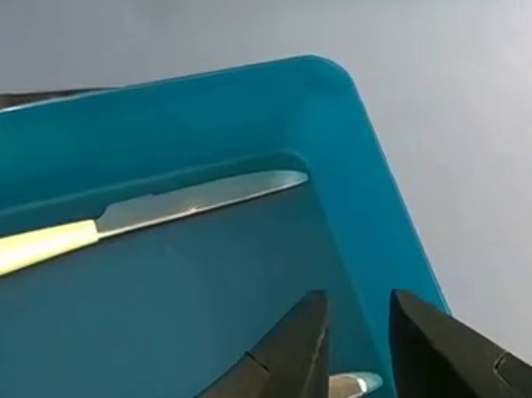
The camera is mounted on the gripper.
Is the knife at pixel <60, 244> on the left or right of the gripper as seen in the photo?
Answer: Left.
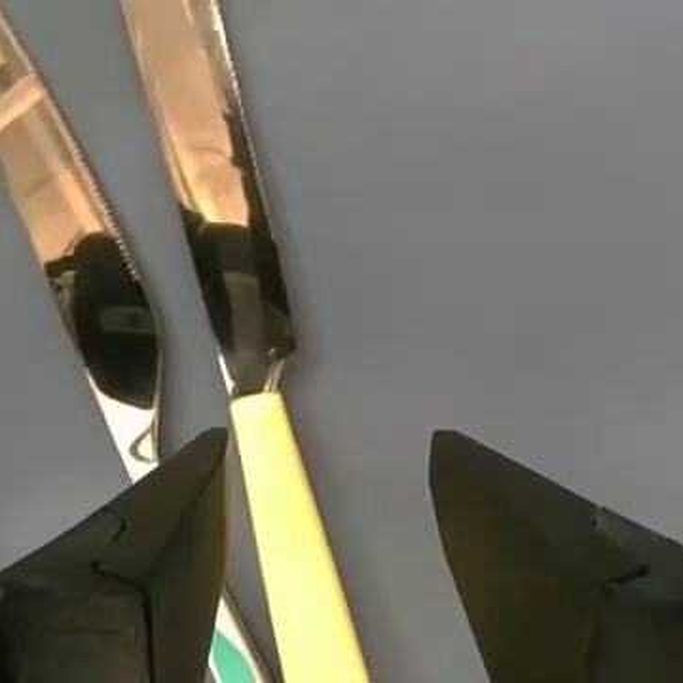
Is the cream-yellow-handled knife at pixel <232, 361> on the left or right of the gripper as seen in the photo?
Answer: Left.
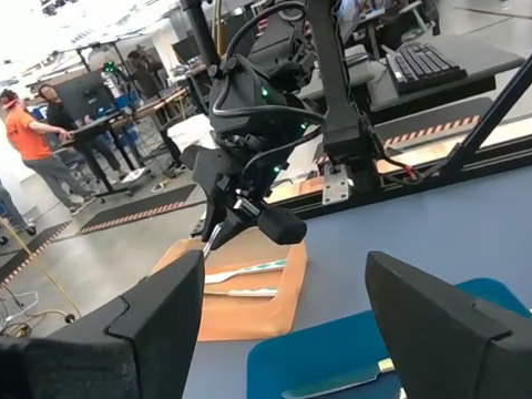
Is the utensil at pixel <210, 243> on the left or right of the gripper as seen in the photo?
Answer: Left.
